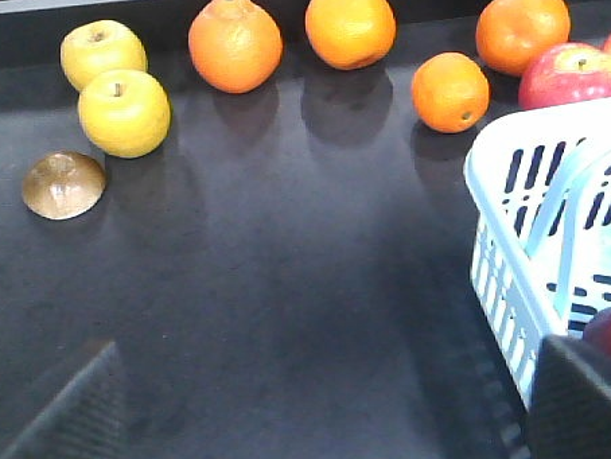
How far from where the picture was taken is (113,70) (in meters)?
0.625

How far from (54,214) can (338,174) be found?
10.04 inches

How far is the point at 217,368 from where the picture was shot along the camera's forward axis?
506 millimetres

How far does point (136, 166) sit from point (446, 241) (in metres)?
0.297

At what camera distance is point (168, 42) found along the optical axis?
2.422 feet

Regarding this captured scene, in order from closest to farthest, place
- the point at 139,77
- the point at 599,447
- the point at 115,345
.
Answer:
the point at 599,447 → the point at 115,345 → the point at 139,77

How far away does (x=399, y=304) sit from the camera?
1.753 ft

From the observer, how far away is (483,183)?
0.414 meters

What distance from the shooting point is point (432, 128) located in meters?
0.658

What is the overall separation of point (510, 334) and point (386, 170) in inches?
8.71

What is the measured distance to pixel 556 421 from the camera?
111 millimetres

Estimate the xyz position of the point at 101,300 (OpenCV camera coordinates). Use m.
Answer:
(-0.163, 0.057, 0.545)

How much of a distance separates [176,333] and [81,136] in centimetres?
25.4

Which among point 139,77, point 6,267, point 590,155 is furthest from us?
point 139,77

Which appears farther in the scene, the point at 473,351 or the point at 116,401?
the point at 473,351

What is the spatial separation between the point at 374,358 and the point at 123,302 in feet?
0.676

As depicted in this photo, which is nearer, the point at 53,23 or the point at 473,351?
the point at 473,351

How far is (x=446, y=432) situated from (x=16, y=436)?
41.7cm

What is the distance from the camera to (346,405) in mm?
484

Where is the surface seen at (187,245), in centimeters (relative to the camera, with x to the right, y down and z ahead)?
(-10.1, 1.4, 57.8)

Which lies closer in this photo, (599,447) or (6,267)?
(599,447)

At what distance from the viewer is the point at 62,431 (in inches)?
3.99

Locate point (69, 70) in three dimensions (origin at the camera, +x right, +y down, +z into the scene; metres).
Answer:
(-0.229, -0.154, 0.657)
